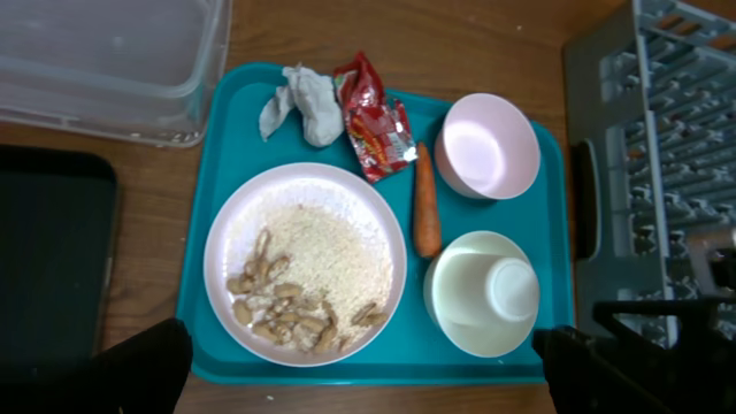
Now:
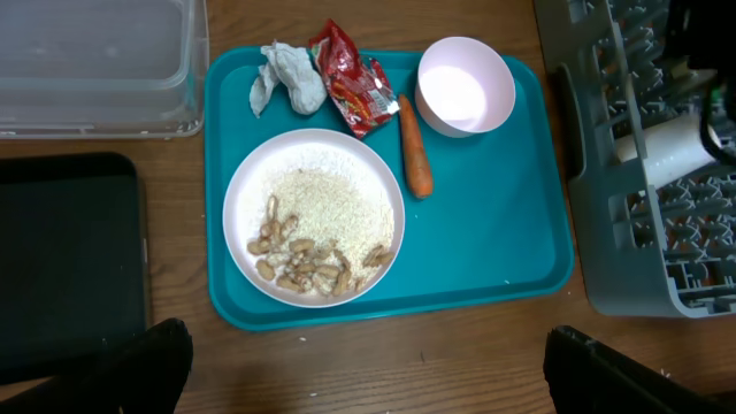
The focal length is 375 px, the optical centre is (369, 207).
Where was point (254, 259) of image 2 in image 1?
[232, 298]
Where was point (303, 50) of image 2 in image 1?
[327, 78]
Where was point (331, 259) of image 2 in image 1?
[318, 311]
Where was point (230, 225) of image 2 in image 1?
[212, 256]
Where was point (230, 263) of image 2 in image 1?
[203, 299]
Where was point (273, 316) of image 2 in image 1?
[240, 368]
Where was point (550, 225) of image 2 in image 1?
[552, 306]
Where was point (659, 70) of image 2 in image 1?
[684, 166]
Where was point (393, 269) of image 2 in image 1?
[385, 333]
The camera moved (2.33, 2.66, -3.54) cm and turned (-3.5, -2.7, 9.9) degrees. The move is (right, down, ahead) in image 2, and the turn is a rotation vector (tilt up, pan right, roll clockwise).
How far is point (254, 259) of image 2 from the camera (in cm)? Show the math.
Match in image 1: (232, 298)
Lens distortion: small
With the camera's turn undone = (232, 298) rotated by (3.5, 2.7, -9.9) degrees = (269, 293)
Parallax in y = 293 − 259 = 34 px
Pixels from centre = 293 − 207 = 86 px
Depth = (focal length × move down − pixels from centre × move ahead) ÷ parallax = (375 × 2.66 − 86 × (-3.54)) ÷ 34 = (997.5 − (-304.44)) ÷ 34 = 1301.94 ÷ 34 = 38.3 cm
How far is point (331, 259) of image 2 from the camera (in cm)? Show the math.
Match in image 1: (318, 311)
Lens distortion: small
With the camera's turn undone = (318, 311) rotated by (3.5, 2.7, -9.9) degrees = (353, 292)
Parallax in y = 292 − 259 = 33 px
Pixels from centre = 292 − 207 = 85 px
Depth = (focal length × move down − pixels from centre × move ahead) ÷ parallax = (375 × 2.66 − 85 × (-3.54)) ÷ 33 = (997.5 − (-300.9)) ÷ 33 = 1298.4 ÷ 33 = 39.3 cm
